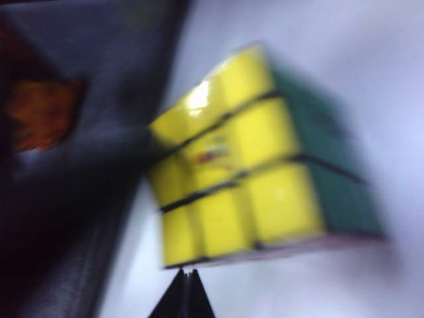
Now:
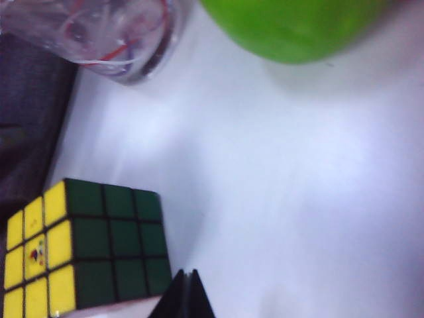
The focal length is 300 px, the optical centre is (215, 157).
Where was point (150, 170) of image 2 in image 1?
[326, 72]
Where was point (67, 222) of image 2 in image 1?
[269, 104]
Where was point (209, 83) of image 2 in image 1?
out of view
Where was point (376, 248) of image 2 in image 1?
out of view
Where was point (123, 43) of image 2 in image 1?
out of view
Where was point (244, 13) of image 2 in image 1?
out of view
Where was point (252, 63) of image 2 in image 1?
out of view
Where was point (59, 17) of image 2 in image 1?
out of view
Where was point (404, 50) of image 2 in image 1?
out of view
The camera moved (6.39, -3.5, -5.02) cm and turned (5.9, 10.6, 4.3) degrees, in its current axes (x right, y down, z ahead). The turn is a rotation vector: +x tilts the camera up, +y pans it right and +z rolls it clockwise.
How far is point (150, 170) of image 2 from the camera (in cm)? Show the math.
In image 1: (326, 72)
Lens distortion: small
With the camera's turn undone = (326, 72) rotated by (-5.9, -10.6, -4.3) degrees = (259, 102)
Shift in x = 259 - 150 = 109 px
Pixels from centre = 259 - 215 = 44 px
Depth = (focal length * move right - pixels from centre * move ahead) / shift = (300 * 6.39 - 44 * (-5.02)) / 109 = (1917 - (-220.88)) / 109 = 2137.88 / 109 = 19.6 cm
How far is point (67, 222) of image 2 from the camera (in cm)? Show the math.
In image 1: (269, 104)
Lens distortion: small
With the camera's turn undone = (269, 104) rotated by (-5.9, -10.6, -4.3) degrees = (210, 134)
Shift in x = 210 - 67 = 143 px
Pixels from centre = 210 - 215 = -5 px
Depth = (focal length * move right - pixels from centre * move ahead) / shift = (300 * 6.39 - (-5) * (-5.02)) / 143 = (1917 - 25.1) / 143 = 1891.9 / 143 = 13.2 cm
